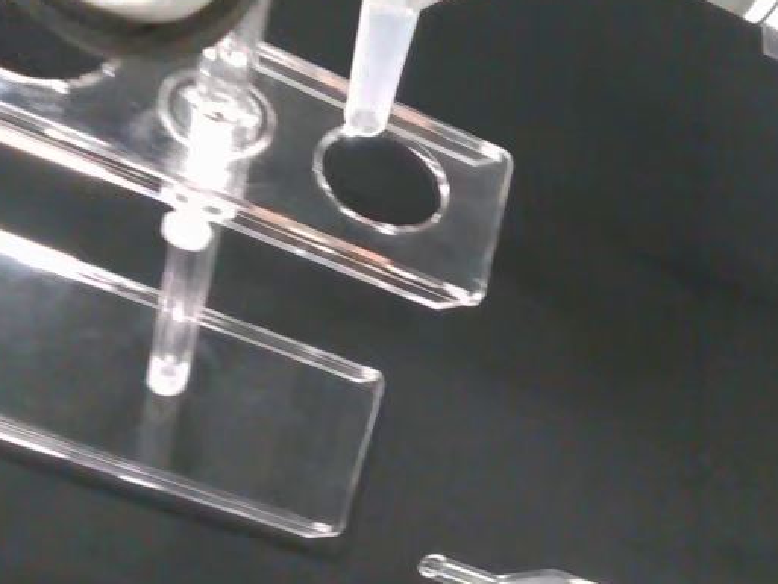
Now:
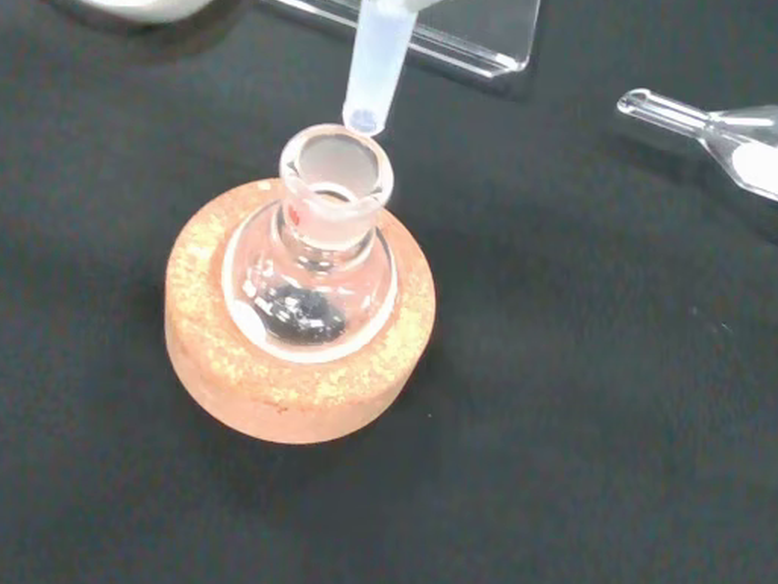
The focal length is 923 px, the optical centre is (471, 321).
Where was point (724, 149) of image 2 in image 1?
out of view
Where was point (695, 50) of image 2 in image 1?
[503, 493]
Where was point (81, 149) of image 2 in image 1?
out of view
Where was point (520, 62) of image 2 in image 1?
[339, 523]
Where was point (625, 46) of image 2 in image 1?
[439, 495]
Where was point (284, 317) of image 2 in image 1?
out of view
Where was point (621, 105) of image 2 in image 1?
[420, 569]
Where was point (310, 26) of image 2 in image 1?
[147, 506]
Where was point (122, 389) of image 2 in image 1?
out of view
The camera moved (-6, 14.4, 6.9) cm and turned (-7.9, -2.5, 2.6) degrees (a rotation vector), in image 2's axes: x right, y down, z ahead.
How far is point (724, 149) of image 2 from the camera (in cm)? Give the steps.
In image 1: out of view, so can't triangulate
Estimated depth ~ 38.7 cm
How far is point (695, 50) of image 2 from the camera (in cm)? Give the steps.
In image 1: (503, 493)
Lens distortion: small
Corrected for the turn = (503, 493) rotated by (7.9, 2.5, -2.6) degrees = (547, 362)
Shift in y = 362 - 50 = 312 px
Pixels from centre = 362 - 321 = 41 px
Depth = (focal length * move down - pixels from centre * move ahead) / shift = (923 * 14.4 - 41 * 6.9) / 312 = (13291.2 - 282.9) / 312 = 13008.3 / 312 = 41.7 cm
